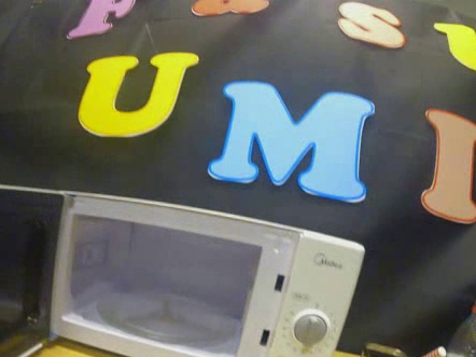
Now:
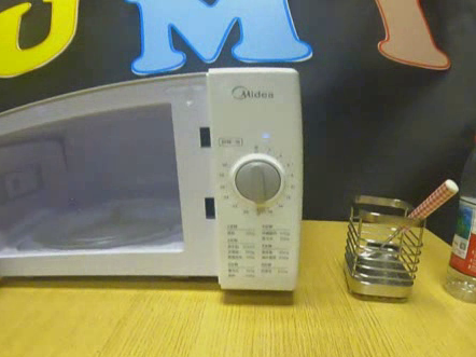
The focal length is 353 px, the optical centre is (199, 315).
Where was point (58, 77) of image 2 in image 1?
[139, 150]
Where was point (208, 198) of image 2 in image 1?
[266, 330]
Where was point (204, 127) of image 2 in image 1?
[281, 275]
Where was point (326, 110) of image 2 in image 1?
hidden
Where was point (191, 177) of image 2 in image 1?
[258, 310]
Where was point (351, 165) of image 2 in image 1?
[366, 304]
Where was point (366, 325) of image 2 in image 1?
out of view
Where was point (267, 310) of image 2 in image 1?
out of view
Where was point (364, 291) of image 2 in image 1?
out of view
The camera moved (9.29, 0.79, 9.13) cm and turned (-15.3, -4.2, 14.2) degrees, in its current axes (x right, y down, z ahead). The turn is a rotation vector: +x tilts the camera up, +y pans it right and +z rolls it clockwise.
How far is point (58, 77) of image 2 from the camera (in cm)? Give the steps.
Same point in image 1: (139, 150)
Lens distortion: too large to triangulate
Estimated depth ≈ 52.7 cm
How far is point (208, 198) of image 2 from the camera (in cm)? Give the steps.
Same point in image 1: (266, 330)
Lens distortion: too large to triangulate
Estimated depth ≈ 30.2 cm
